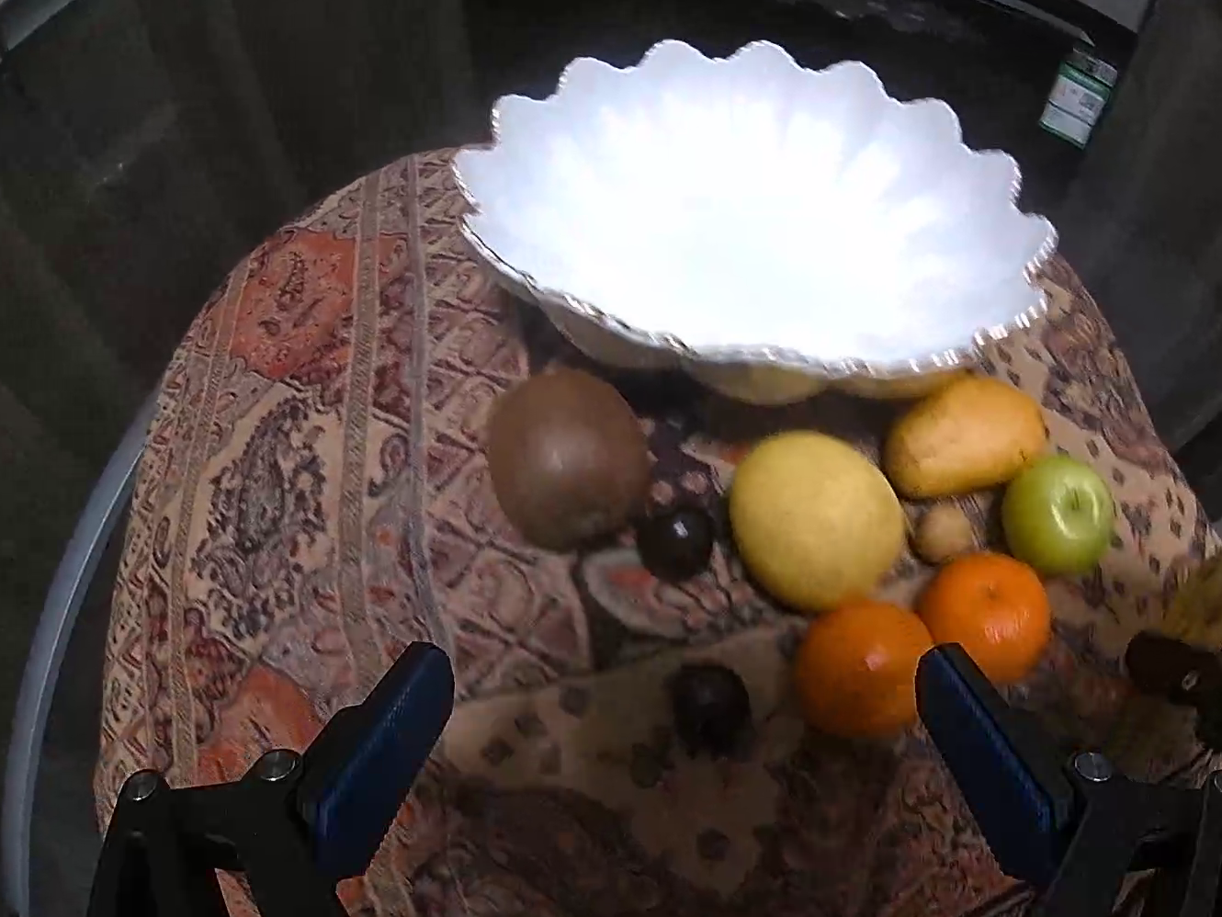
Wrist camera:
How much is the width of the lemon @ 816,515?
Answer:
Just about 2.3 inches.
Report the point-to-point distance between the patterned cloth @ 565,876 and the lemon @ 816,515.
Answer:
I get 5.6 inches.
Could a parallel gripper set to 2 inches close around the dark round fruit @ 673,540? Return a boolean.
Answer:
True
